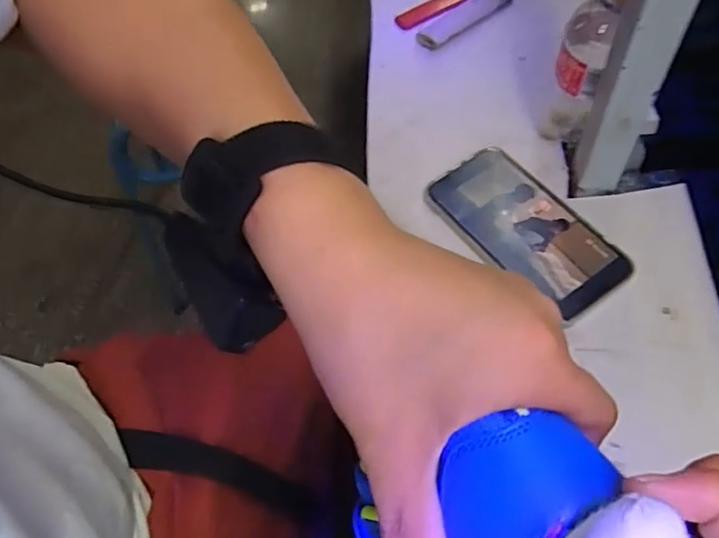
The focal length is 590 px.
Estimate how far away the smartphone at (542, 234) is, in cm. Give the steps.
Edges: (451, 169), (601, 299)
True span across the line of sight ≈ 15.8 cm
Span in the image = √((601 − 451)² + (299 − 169)²) = 198 px
Distance from the camera = focal length × true span / span in the image = 590 × 15.8 / 198 = 47.1 cm
